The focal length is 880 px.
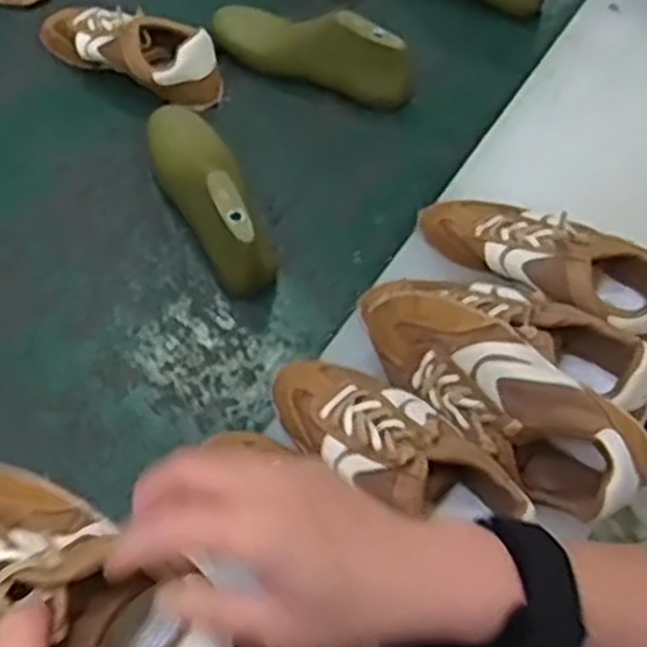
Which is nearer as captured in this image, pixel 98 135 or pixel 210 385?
pixel 210 385

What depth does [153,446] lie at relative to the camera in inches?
28.45

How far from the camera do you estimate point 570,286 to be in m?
0.69

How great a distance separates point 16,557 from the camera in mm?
391

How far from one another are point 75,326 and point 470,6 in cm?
59.7

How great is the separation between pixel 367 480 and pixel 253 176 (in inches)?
14.89

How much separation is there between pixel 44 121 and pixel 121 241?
0.19 m

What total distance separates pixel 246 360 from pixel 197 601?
0.42 meters

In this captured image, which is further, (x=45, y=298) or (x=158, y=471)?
(x=45, y=298)

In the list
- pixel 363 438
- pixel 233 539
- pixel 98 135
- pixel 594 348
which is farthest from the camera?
pixel 98 135

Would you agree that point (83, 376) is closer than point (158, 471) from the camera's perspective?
No

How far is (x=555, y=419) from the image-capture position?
60.3 centimetres

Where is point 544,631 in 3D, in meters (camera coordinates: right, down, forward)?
(0.086, 0.120, 0.347)

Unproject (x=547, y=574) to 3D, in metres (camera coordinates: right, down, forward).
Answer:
(0.089, 0.101, 0.357)

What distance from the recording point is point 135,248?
0.82 meters

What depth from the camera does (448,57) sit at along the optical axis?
39.97 inches

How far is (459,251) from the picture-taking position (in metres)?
0.74

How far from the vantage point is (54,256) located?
0.82 metres

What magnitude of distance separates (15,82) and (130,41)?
0.483ft

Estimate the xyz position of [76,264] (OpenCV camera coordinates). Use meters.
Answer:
(-0.234, -0.055, 0.817)

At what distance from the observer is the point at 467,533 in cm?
36.3

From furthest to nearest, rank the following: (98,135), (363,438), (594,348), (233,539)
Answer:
(98,135)
(594,348)
(363,438)
(233,539)

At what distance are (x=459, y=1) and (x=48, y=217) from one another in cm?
54.1
